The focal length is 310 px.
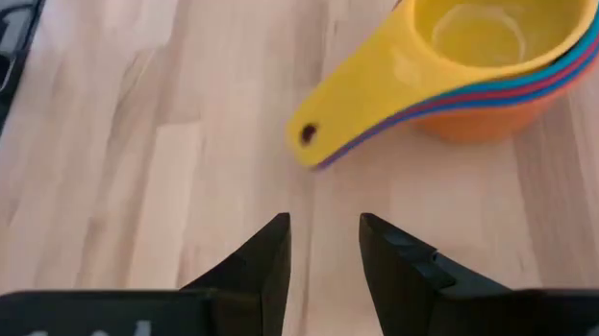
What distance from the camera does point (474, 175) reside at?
174 mm

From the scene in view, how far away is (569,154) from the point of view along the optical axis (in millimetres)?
163

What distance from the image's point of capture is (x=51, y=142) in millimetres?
292

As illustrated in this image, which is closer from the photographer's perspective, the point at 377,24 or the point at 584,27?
the point at 584,27

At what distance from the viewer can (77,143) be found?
28.0 cm

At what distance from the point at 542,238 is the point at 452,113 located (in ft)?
0.28

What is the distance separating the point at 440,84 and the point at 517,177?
84 millimetres

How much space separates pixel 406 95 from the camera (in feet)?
0.42

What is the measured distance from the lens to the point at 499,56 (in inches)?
5.63

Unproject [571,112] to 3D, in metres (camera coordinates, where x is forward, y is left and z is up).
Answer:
(0.168, -0.148, 0.030)

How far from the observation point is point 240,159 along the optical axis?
22.3cm

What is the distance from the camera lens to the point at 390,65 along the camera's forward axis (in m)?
0.13

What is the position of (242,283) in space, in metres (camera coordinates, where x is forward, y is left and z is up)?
(0.058, 0.011, -0.022)

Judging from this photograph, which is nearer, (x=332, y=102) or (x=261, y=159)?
(x=332, y=102)

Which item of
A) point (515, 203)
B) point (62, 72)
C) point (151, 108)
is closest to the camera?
point (515, 203)

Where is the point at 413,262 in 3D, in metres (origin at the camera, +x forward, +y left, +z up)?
(0.069, -0.025, -0.021)

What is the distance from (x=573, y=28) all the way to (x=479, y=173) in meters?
0.08

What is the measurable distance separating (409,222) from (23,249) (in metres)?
0.32

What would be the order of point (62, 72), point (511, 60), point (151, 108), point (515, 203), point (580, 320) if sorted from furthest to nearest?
point (62, 72)
point (151, 108)
point (515, 203)
point (511, 60)
point (580, 320)

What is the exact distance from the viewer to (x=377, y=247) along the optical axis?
0.09 metres

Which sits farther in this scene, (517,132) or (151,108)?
(151,108)

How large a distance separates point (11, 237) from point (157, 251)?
0.529 feet

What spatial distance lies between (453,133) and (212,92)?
17.8cm
